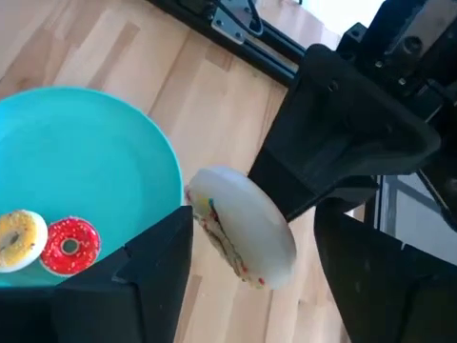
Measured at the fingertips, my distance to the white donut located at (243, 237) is 0.4 in.
